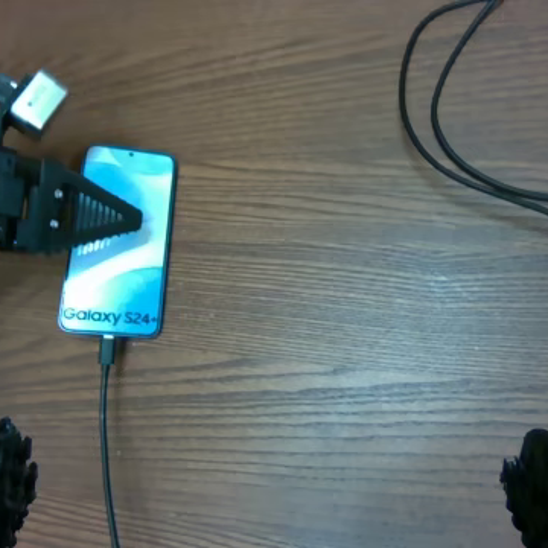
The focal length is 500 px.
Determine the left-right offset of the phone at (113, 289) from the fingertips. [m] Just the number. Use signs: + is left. 0.135
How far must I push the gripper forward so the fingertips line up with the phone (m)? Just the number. 0.278
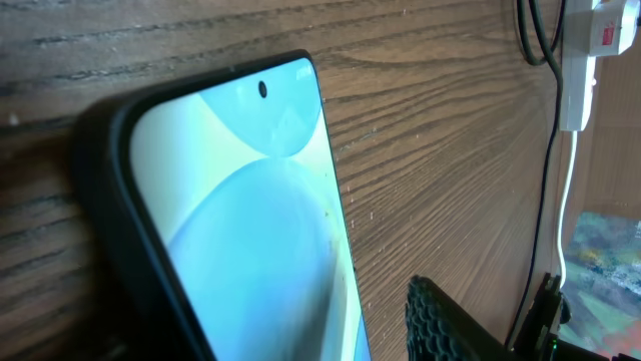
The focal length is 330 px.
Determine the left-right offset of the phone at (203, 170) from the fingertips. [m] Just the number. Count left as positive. 0.024
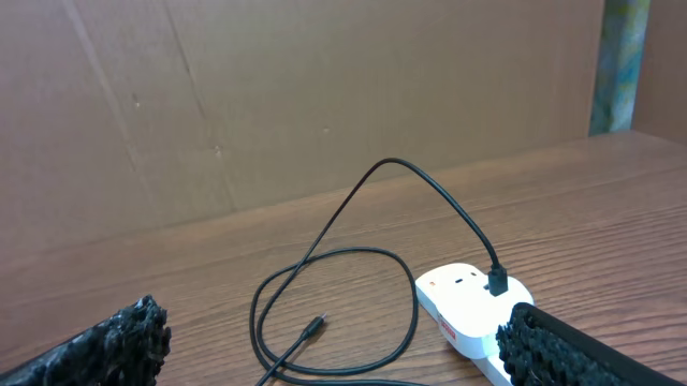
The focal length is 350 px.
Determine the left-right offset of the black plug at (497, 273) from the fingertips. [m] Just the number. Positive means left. -0.114
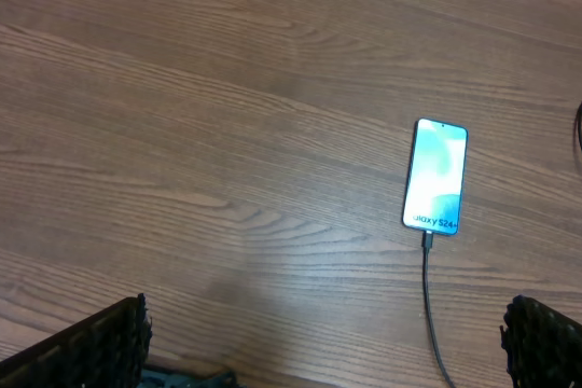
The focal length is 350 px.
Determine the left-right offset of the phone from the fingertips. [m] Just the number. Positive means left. -0.170
